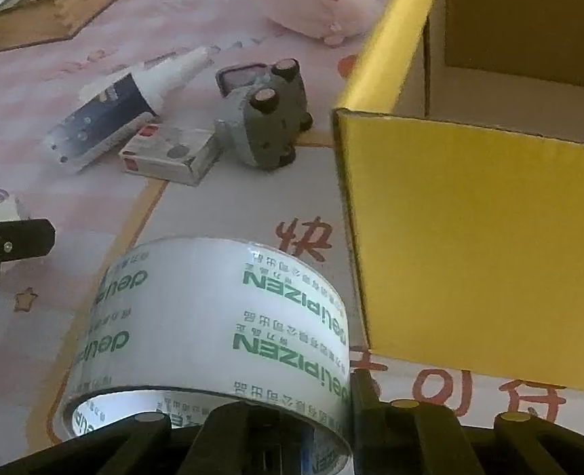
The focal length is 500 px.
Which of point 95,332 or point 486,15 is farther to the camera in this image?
point 486,15

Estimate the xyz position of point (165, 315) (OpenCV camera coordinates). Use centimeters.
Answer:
(-2.7, 1.7, 10.6)

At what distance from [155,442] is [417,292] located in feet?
0.318

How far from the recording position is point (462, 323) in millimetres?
158

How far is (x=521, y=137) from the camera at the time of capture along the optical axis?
0.309 ft

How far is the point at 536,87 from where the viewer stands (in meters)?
0.288

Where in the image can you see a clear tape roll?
[223,324]

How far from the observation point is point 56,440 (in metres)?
0.197

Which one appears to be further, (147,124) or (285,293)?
(147,124)

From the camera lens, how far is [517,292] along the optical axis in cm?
13.5

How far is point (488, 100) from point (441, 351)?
177 millimetres

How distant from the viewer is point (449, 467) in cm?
6.7

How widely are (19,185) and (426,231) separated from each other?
0.989 ft

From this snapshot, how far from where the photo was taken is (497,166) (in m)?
0.102

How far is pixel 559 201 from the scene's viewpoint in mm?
103

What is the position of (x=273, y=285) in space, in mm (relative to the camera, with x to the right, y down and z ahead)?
(-4, 11, 116)

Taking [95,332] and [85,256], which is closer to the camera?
[95,332]

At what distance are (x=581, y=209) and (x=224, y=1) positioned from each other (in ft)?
1.414
